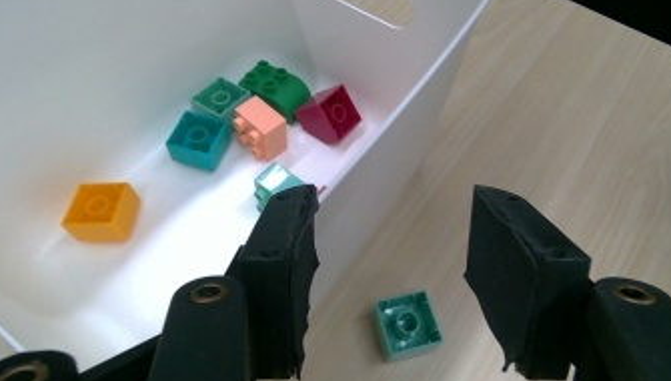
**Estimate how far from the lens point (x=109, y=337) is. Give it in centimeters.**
24.5

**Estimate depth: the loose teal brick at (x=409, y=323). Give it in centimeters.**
25.3

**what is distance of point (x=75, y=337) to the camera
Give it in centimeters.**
23.5

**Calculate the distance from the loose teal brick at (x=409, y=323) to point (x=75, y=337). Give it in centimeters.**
18.3

